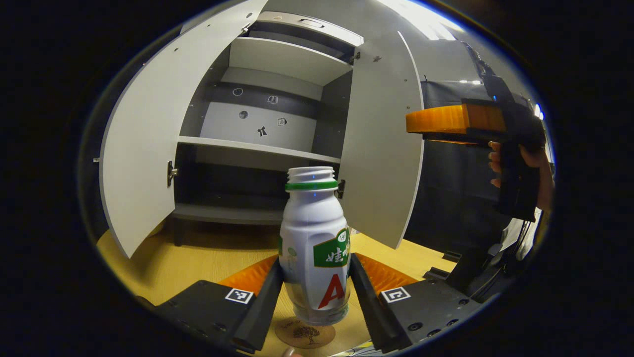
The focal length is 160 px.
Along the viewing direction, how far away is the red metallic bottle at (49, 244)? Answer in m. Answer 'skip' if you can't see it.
skip

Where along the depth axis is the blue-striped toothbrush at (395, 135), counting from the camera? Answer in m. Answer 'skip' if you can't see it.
skip

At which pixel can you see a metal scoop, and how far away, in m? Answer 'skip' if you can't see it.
skip

is the bottle at (314, 248) nearer to camera compared to point (286, 161)
True or false? Answer 'skip' if you can't see it.
true

